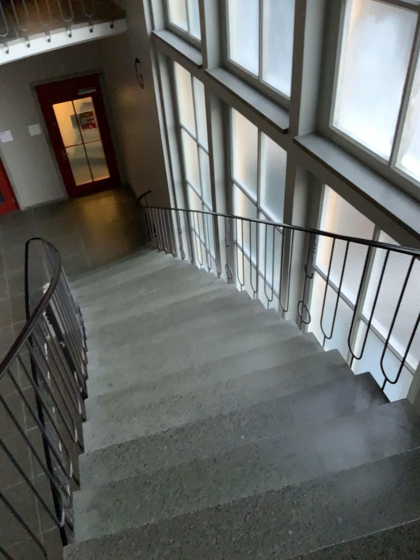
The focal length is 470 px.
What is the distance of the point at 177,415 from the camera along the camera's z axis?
259 cm

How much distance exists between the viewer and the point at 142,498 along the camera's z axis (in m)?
1.96

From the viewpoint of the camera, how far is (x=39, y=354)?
6.58 ft

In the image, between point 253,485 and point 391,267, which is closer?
point 253,485

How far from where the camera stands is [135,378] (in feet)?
10.4

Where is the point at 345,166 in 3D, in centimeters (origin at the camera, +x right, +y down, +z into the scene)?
(87, -69, 298)

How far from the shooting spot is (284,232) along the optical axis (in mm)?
3592

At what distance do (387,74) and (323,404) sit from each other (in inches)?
71.8

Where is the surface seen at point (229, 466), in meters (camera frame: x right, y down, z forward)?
(0.09, 0.86, 2.08)

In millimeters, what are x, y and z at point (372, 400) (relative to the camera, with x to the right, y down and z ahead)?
(839, 651, 2404)

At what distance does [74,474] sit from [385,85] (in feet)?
8.41

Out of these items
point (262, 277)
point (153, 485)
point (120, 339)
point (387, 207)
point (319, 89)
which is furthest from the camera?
point (262, 277)

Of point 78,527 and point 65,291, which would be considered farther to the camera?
point 65,291

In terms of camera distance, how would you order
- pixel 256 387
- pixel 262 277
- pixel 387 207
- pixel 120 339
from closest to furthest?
pixel 387 207
pixel 256 387
pixel 120 339
pixel 262 277

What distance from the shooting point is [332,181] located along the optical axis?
3.07 meters

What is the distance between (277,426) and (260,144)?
3.26 meters

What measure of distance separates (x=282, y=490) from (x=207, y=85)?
3.94 m

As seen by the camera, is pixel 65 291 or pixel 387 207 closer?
pixel 387 207

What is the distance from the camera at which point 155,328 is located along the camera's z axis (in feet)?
13.4

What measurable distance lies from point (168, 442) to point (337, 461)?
0.83m

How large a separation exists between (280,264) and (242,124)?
1929mm

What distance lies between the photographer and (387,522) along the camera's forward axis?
165 cm

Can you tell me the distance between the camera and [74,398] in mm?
2449
